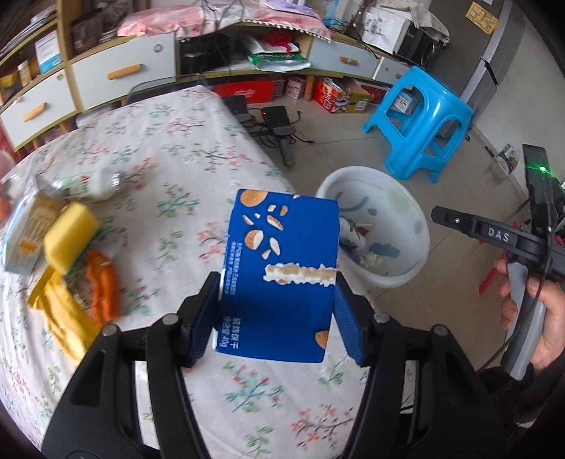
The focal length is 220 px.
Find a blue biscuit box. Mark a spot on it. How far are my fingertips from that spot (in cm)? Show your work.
Where the fingertips would meet: at (273, 278), depth ≈ 13.1 cm
Blue biscuit box: at (273, 313), depth ≈ 9.7 cm
Forward = object depth - fingertip depth = 9.7 - 13.1 = -3.4 cm
Right of the fingertips ≈ 0.0 cm
Down from the fingertips ≈ 0.9 cm
Straight-line distance = sqrt(forward^2 + right^2 + down^2) = sqrt((-3.4)^2 + 0.0^2 + 0.9^2) = 3.5 cm
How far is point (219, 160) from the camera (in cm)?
25.6
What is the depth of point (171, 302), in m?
0.165
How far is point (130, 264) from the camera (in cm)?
17.3
